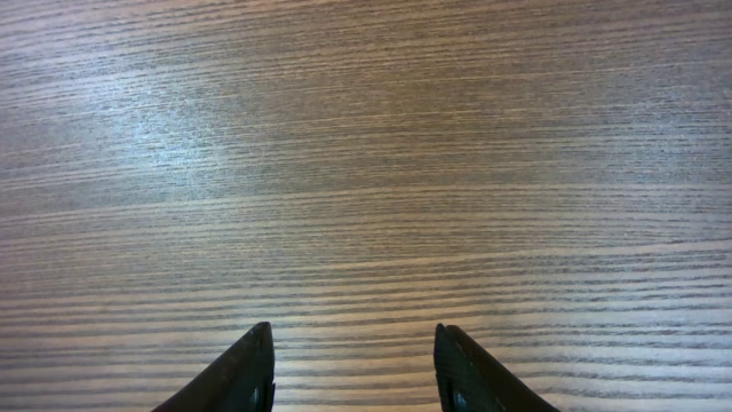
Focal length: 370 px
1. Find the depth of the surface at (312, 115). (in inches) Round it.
Around 7 inches.
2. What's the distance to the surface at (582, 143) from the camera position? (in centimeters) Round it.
About 16 centimeters from the camera.
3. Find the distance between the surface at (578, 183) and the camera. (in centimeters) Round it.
Somewhere near 16 centimeters.
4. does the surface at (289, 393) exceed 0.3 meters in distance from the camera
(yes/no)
no
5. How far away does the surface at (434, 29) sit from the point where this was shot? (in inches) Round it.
About 6 inches.
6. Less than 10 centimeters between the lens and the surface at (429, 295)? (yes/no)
no
